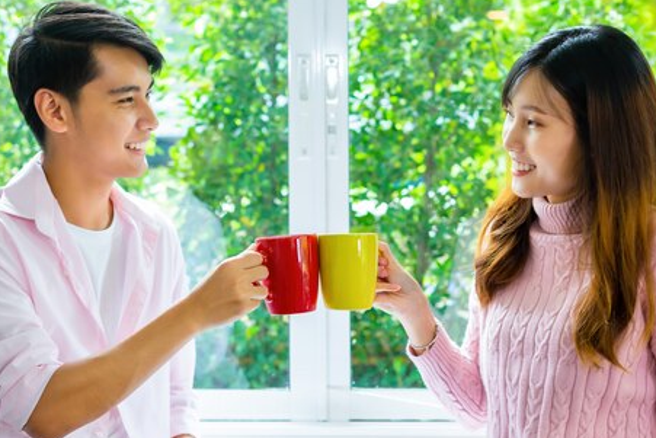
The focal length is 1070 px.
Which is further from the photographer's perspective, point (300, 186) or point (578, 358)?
point (300, 186)

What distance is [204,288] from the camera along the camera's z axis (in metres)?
1.46

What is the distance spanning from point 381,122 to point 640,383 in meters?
0.96

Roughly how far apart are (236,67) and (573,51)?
0.93 meters

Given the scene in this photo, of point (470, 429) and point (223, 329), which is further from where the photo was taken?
point (223, 329)

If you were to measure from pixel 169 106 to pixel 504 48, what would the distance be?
29.6 inches

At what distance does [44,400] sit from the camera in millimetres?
1458

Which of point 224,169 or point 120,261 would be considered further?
point 224,169

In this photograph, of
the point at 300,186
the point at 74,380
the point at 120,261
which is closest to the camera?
the point at 74,380

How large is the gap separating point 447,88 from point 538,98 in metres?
0.68

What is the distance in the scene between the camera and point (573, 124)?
1.69m

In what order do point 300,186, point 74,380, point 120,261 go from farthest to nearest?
point 300,186, point 120,261, point 74,380

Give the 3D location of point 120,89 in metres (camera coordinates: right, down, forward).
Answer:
(-0.33, -0.20, 1.70)

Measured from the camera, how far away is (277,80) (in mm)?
2390

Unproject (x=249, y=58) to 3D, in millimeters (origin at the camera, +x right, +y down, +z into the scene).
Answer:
(-175, -356, 2397)

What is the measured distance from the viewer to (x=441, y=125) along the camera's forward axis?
2.38 m

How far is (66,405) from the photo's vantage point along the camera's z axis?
1.46 metres

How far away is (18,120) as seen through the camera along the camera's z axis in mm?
2439

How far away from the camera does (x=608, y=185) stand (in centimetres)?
165

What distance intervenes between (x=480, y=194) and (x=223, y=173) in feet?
1.88

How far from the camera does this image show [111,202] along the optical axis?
71.4 inches

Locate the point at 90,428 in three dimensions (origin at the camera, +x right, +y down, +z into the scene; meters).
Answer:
(-0.35, 0.31, 1.58)

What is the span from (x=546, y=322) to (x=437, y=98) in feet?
2.74
